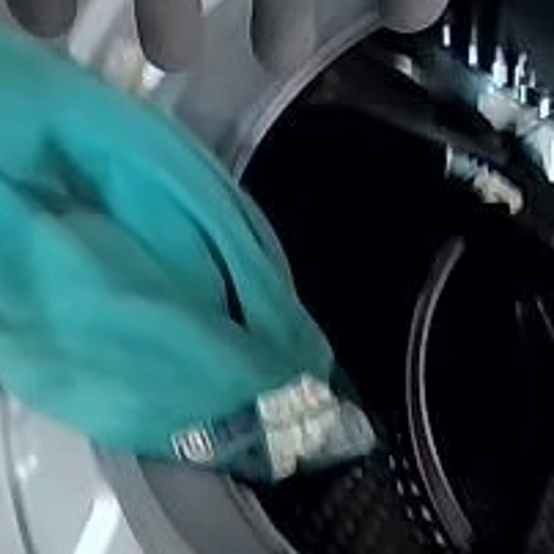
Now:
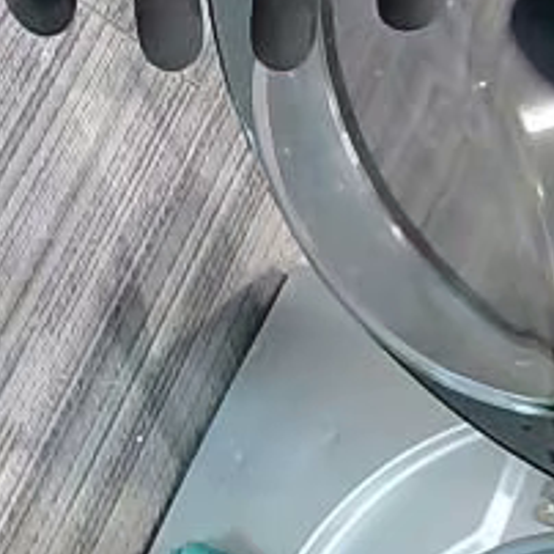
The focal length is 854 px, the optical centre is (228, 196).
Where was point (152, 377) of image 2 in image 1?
out of view
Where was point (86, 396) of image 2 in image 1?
out of view
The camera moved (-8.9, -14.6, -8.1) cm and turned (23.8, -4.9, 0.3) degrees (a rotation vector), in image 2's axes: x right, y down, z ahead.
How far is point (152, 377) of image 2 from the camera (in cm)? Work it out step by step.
In image 1: out of view, so can't triangulate
Depth ~ 71.8 cm
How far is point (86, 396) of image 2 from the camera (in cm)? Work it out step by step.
In image 1: out of view, so can't triangulate
Depth ~ 68.6 cm
